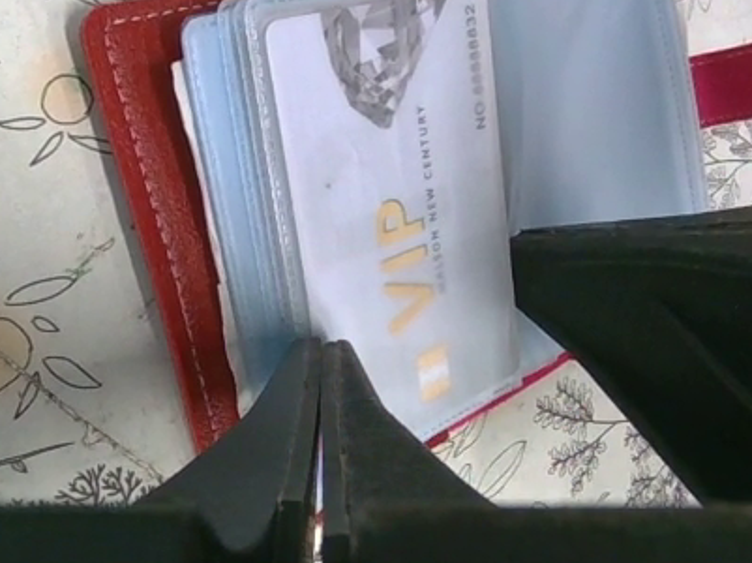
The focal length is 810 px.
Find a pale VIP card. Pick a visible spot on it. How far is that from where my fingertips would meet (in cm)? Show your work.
Where the fingertips would meet: at (324, 356), depth ≈ 14.9 cm
Pale VIP card: at (383, 96), depth ≈ 14.9 cm
Ahead = object depth − fingertip depth = 14.9 − 14.9 = 0.0 cm
Right of the fingertips ≈ 1.1 cm
Down from the fingertips ≈ -4.8 cm
Total distance = √(ahead² + right² + down²) = √(0.0² + 1.1² + (-4.8)²) = 4.9 cm
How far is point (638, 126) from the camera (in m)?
0.199
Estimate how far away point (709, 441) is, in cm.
16.3
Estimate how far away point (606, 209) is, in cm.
19.7
